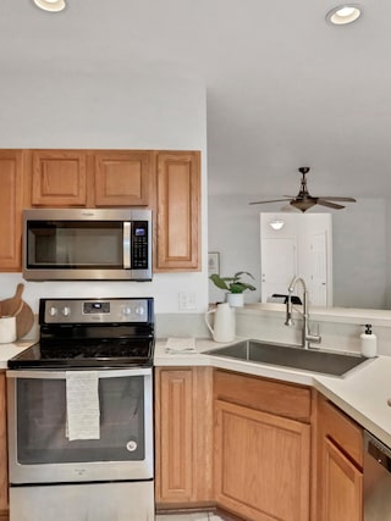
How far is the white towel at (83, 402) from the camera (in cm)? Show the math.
Edges: (83, 372), (82, 440)
Real size ≈ 33.4 cm
Size in the image = √((83 − 82)² + (440 − 372)²) = 68 px
Focal length ≈ 380 px
Depth = focal length × real size ÷ size in the image = 380 × 33.4 ÷ 68 = 186.6 cm
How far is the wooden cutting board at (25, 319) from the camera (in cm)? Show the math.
Edges: (22, 301), (23, 338)
Real size ≈ 23.5 cm
Size in the image = √((23 − 22)² + (338 − 301)²) = 37 px
Depth = focal length × real size ÷ size in the image = 380 × 23.5 ÷ 37 = 241.4 cm
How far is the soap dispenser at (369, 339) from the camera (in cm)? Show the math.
Edges: (368, 323), (368, 358)
Real size ≈ 17.7 cm
Size in the image = 358 − 323 = 35 px
Depth = focal length × real size ÷ size in the image = 380 × 17.7 ÷ 35 = 192.2 cm
